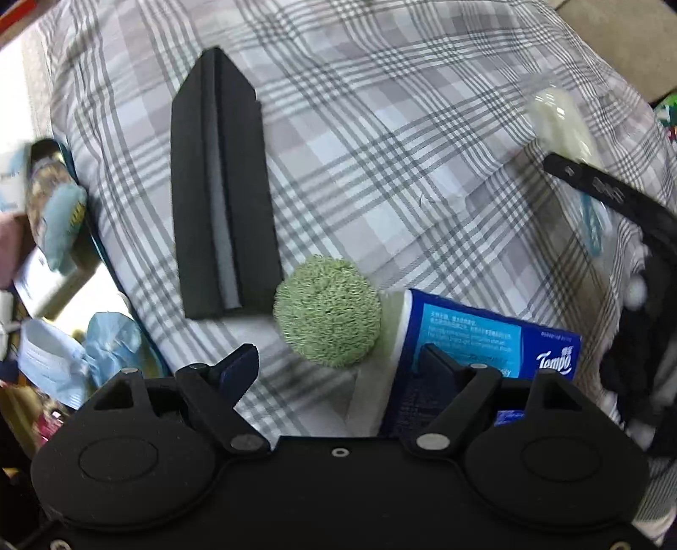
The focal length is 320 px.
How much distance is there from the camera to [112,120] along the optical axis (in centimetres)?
18.5

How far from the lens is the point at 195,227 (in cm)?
15.6

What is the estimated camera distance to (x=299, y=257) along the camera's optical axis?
0.21 metres

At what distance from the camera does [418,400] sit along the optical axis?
15.2 centimetres

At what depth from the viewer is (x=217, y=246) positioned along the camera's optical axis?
14.2 cm

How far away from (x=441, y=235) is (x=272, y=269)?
13.2 cm

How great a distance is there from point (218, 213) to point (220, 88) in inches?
3.05

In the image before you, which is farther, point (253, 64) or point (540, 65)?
point (540, 65)

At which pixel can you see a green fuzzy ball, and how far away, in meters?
(326, 311), 0.161 meters

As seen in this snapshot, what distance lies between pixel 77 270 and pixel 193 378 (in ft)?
0.73

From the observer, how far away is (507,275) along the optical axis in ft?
0.81

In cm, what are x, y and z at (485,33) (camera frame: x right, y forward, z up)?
(20.9, 32.0, 35.3)

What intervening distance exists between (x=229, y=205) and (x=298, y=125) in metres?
0.12

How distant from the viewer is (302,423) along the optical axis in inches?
7.92

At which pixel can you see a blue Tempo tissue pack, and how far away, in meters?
(478, 338), 0.161 meters

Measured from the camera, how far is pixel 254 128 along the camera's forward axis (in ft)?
0.63

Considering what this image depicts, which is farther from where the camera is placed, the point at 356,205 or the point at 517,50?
the point at 517,50

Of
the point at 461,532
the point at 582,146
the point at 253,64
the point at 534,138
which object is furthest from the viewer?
the point at 534,138

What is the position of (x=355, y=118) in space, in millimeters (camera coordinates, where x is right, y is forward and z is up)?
(11, 236, 129)
